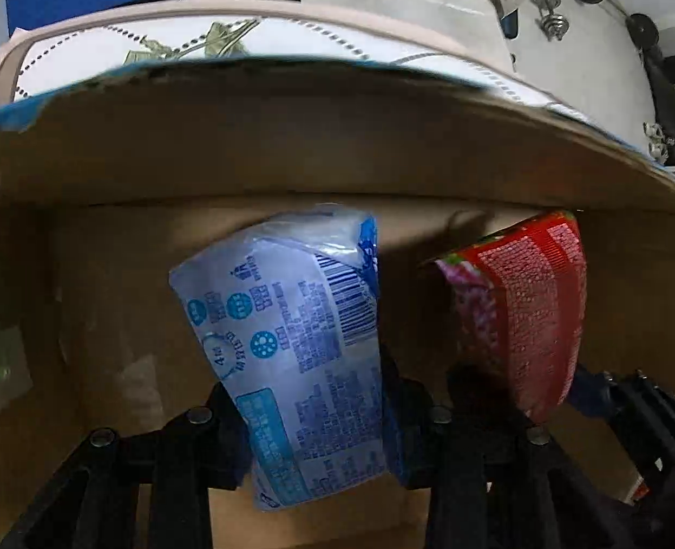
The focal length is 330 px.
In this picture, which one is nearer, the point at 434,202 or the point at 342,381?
the point at 342,381

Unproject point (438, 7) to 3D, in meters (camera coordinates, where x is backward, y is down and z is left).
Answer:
(-0.428, -0.473, -0.192)

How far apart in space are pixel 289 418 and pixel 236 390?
19 mm

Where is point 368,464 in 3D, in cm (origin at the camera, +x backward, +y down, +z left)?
(-10.4, 6.8, -1.2)

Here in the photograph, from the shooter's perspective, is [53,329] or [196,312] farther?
[53,329]

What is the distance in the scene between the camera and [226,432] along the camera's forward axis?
7.9 cm

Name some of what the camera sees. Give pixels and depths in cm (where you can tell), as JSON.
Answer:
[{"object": "floral cushion", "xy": [183, 44]}, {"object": "open cardboard box", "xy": [259, 152]}, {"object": "pale blue soft pack", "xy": [292, 342], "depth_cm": 9.4}]

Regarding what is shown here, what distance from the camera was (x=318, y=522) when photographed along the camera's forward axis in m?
0.183

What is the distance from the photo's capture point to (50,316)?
0.111m

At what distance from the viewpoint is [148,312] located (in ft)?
0.436

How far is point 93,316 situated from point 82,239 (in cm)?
3.7

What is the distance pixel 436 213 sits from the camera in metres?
0.155

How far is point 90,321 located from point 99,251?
3.5 cm

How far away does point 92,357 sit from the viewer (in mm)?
128

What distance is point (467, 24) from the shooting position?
447 millimetres

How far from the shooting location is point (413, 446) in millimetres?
73

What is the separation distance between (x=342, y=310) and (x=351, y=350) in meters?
0.013

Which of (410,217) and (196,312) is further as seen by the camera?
(410,217)
